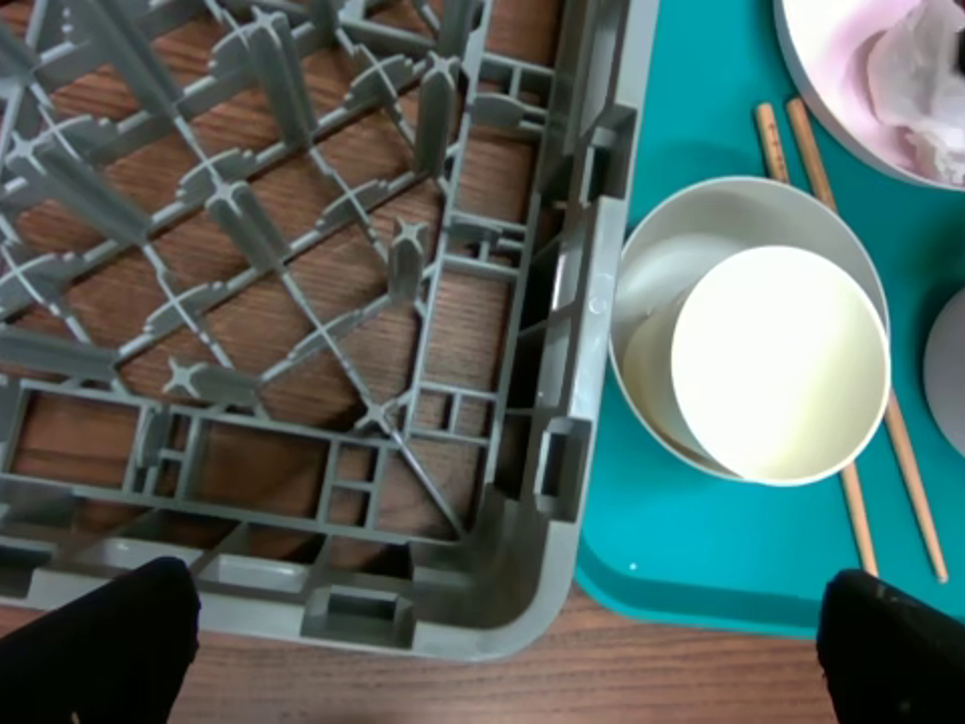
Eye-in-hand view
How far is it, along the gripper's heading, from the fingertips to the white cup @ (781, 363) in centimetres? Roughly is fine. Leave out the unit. 12
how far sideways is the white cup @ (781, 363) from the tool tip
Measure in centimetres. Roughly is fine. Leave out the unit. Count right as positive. 9
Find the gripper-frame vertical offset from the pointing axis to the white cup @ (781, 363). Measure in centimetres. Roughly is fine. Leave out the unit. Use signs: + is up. -2
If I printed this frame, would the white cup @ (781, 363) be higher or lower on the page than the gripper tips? higher
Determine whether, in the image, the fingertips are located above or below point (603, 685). above
